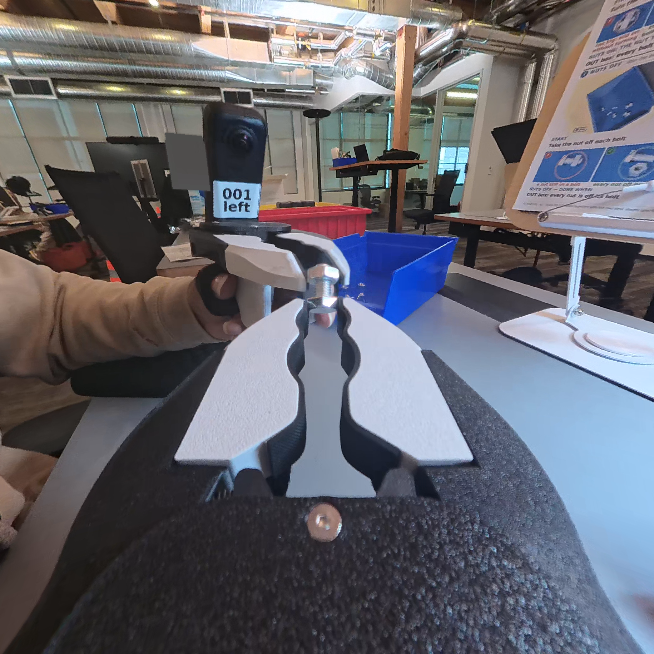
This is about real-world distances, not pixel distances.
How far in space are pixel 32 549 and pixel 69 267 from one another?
4.89 metres

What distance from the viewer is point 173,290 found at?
0.947 ft

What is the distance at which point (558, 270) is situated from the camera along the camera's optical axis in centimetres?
304.2

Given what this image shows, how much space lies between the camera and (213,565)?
0.149ft

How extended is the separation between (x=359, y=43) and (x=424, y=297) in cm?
536.1

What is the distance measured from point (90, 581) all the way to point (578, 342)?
19.46 inches

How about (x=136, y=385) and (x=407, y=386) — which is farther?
(x=136, y=385)

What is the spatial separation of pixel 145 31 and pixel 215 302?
5997 millimetres

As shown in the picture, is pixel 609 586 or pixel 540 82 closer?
pixel 609 586

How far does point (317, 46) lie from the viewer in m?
4.34

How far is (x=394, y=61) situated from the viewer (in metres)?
4.63

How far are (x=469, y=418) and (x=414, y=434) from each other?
0.02 metres

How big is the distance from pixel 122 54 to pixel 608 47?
6294mm

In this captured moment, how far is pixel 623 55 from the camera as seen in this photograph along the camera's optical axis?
31.2 cm

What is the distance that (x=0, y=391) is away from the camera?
1.55 metres

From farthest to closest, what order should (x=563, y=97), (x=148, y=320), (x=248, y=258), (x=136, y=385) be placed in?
(x=563, y=97)
(x=136, y=385)
(x=148, y=320)
(x=248, y=258)

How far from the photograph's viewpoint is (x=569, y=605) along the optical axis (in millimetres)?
45

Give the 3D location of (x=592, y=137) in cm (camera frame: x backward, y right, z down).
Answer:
(-33.0, 30.6, -21.9)

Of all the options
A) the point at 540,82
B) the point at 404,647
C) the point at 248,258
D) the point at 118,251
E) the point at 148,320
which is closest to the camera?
the point at 404,647

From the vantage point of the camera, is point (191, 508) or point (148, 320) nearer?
point (191, 508)

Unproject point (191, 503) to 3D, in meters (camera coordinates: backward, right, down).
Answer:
(-0.056, -0.026, 0.034)

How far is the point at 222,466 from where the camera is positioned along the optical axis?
0.207 ft

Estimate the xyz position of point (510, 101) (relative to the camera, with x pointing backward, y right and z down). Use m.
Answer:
(-4.441, 2.872, -3.528)
